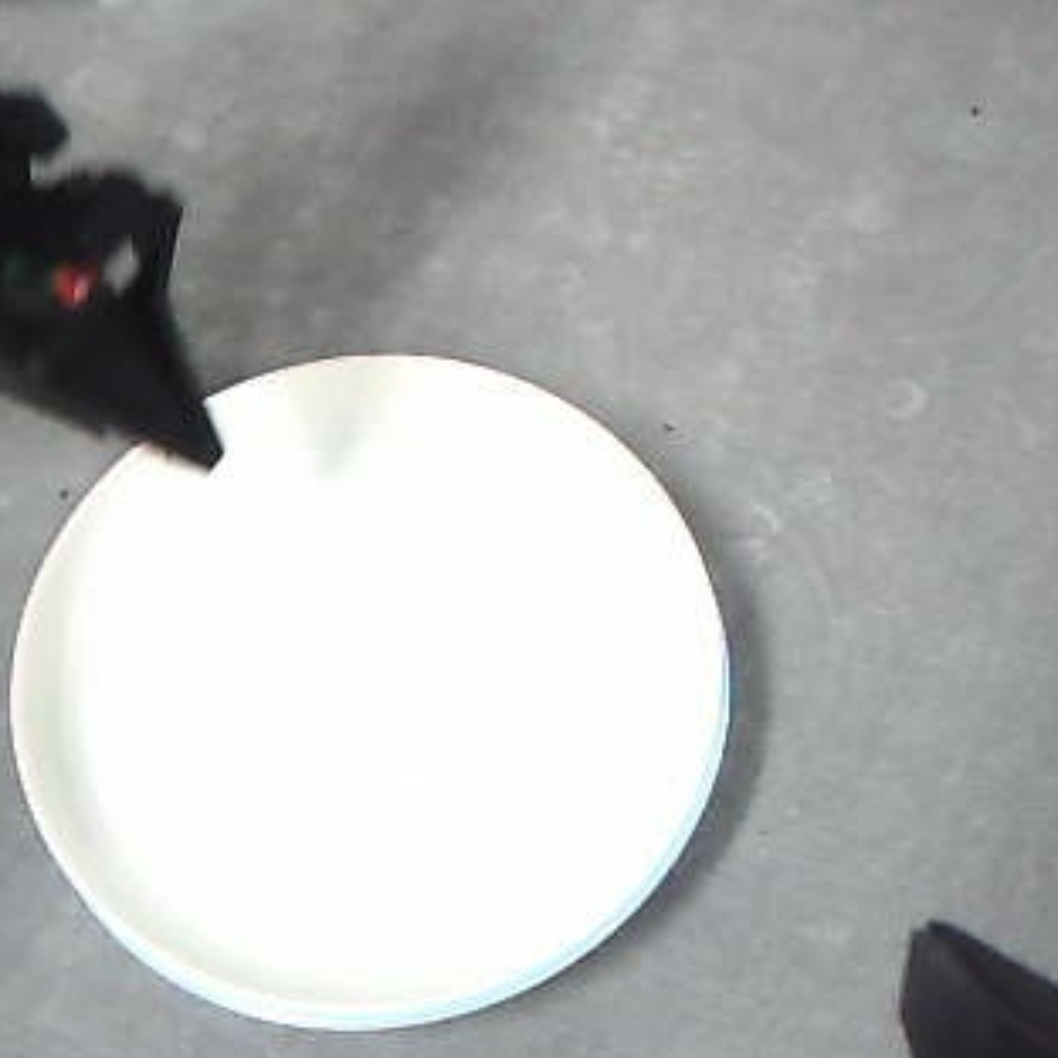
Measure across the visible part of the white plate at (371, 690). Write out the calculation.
Physical size: about 20.1 cm
Edge pixels: (83, 893), (664, 493)
Apparent size = sqrt((664 - 83)^2 + (893 - 493)^2) = 705 px
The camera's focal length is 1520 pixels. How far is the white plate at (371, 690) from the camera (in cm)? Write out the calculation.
Depth = focal length * physical size / apparent size = 1520 * 20.1 / 705 = 43.3 cm
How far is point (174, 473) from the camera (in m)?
0.490
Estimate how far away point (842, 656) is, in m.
0.440
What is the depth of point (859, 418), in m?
0.479
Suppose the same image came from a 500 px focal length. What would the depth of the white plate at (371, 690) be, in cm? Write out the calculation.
Depth = focal length * physical size / apparent size = 500 * 20.1 / 705 = 14.3 cm
